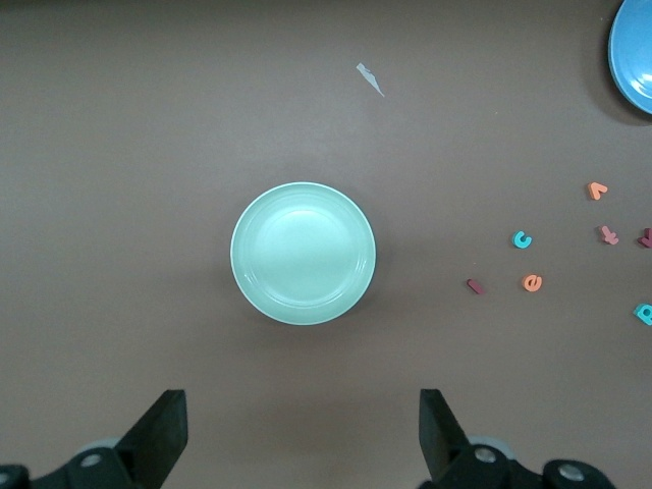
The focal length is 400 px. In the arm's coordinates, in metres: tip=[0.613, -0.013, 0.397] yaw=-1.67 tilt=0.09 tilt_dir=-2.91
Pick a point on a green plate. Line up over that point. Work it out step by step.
Green plate: at (303, 254)
Where the gripper would land: (313, 244)
Error right in the image ≈ -0.015 m
Error up in the image ≈ -0.013 m
Image right, in the arm's axes = (cos(yaw), sin(yaw)) = (cos(-1.67), sin(-1.67)) = (-0.099, -0.995)
Image up, in the arm's axes = (-sin(yaw), cos(yaw)) = (0.995, -0.099)
Move = error right × image right + error up × image up = -0.015 × (-0.099, -0.995) + (-0.013) × (0.995, -0.099) = (-0.011, 0.016) m
Goal = tip + move = (0.613, -0.013) + (-0.011, 0.016) = (0.602, 0.003) m
Length of the move = √((-0.011)² + 0.016²) = 0.019 m
Already lined up (within 0.02 m)? 0.019 < 0.02, so yes
